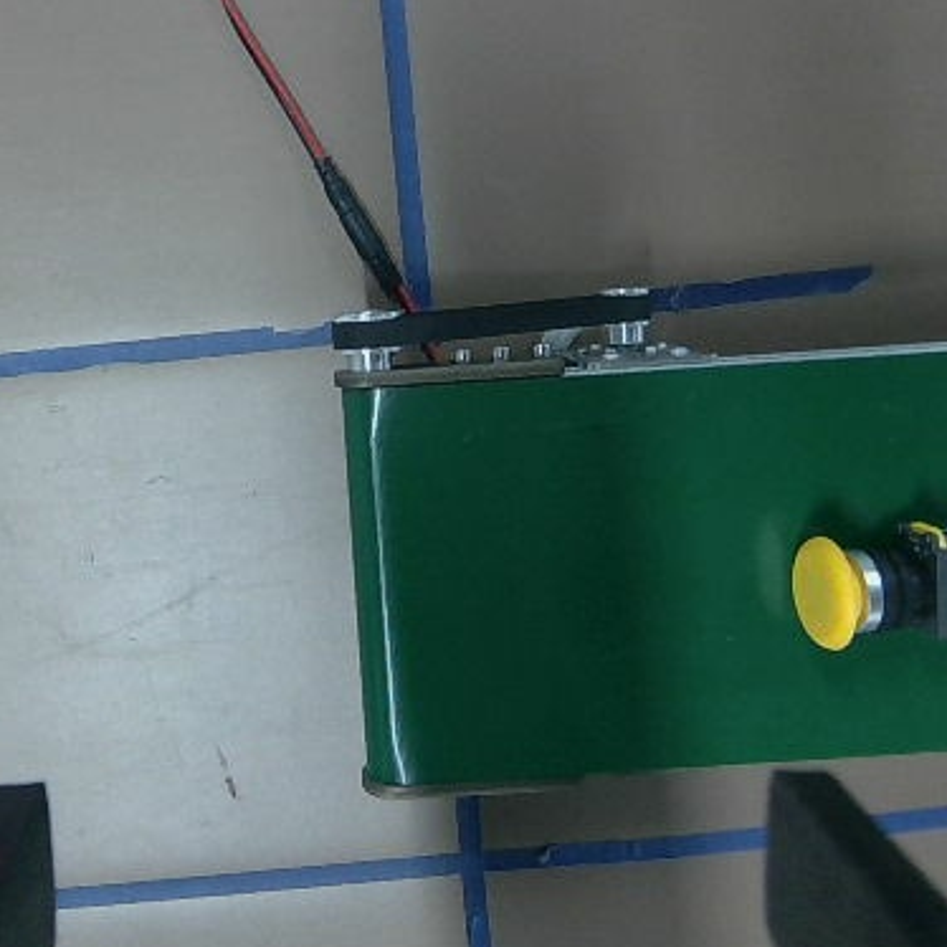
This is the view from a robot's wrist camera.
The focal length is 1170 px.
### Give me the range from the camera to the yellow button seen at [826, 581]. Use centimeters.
41.6cm

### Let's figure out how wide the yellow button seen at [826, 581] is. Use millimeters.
27mm

